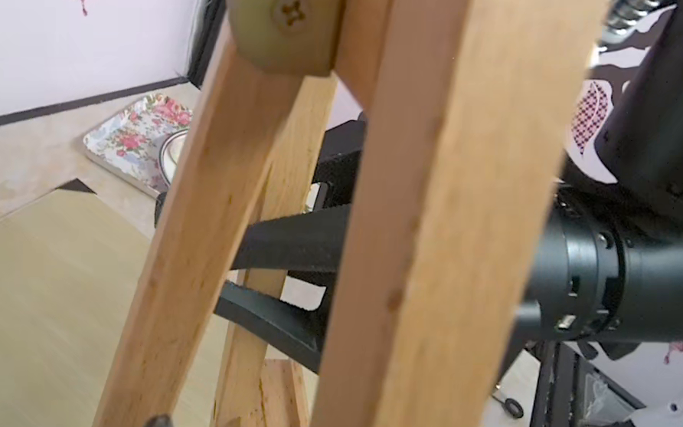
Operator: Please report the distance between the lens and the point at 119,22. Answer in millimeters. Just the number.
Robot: 744
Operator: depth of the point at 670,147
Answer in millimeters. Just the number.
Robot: 181
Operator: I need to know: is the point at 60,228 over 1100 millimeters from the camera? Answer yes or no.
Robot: No.
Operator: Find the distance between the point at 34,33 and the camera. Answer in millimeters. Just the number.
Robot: 620
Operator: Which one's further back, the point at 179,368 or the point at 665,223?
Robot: point at 665,223
